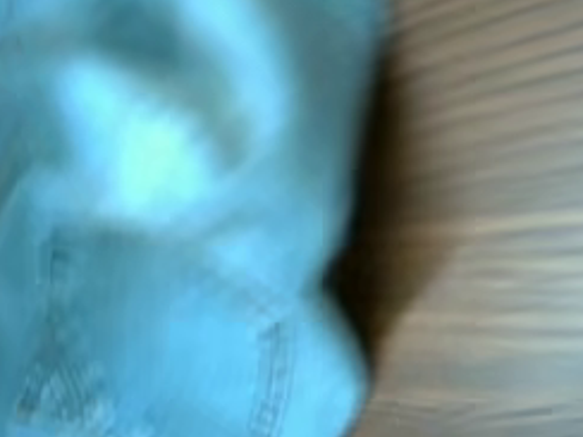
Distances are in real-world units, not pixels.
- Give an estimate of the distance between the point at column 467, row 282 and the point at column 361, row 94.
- About 9.2 centimeters.
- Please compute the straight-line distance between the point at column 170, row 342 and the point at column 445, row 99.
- That's roughly 16.0 centimeters.
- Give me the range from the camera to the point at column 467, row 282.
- Close to 30.6 centimeters.
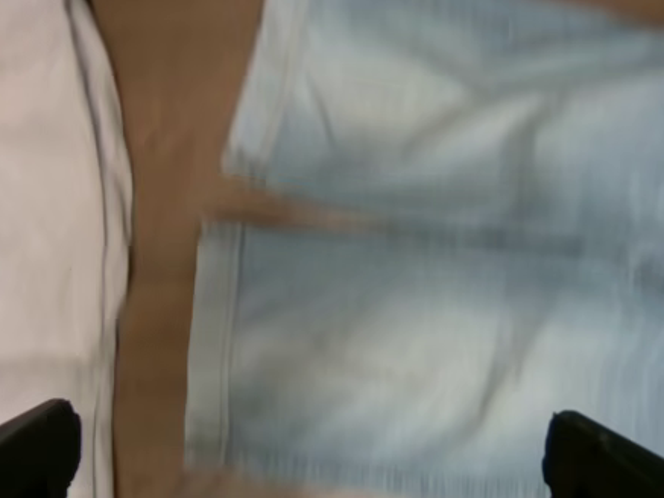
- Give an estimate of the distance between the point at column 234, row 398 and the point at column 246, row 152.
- About 20.4 centimeters.
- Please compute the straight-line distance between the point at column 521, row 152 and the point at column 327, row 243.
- That's roughly 17.4 centimeters.
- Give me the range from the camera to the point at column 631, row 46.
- Close to 40.2 centimeters.
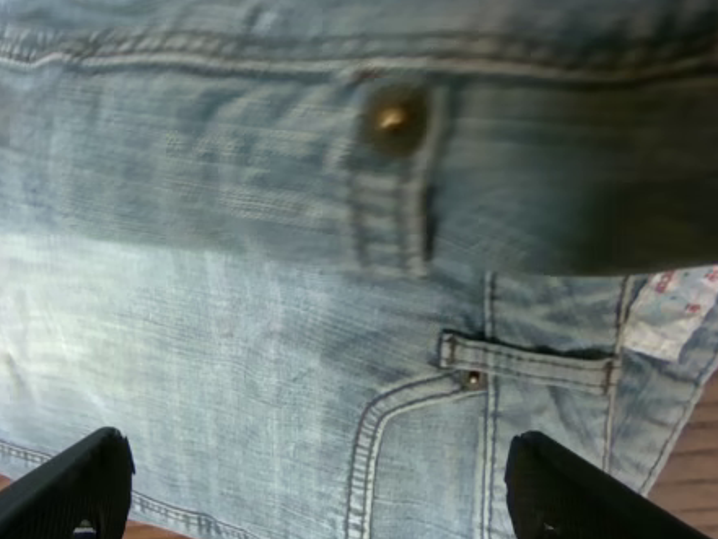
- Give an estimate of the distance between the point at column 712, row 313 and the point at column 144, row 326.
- About 21.4 centimeters.
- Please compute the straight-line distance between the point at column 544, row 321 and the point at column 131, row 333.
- That's roughly 17.6 centimeters.
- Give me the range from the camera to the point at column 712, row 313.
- Close to 16.8 centimeters.
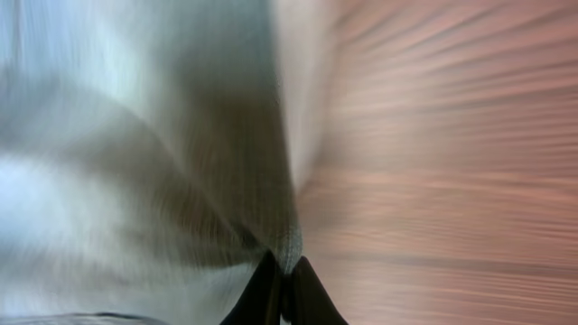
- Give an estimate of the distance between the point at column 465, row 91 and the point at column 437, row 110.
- About 2.3 centimeters.
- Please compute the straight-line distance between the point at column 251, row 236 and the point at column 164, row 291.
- That's roughly 9.5 centimeters.
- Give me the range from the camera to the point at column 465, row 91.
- Close to 21.5 centimeters.
